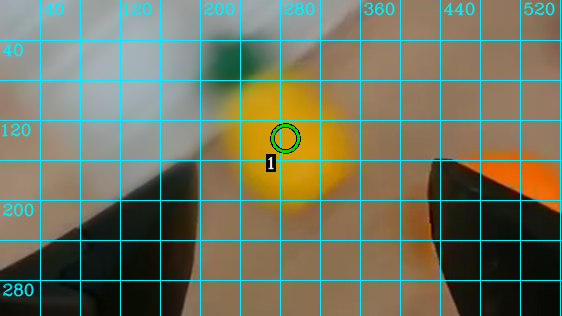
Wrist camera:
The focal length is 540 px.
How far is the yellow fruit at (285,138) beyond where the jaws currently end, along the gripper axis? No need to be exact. 8 centimeters.
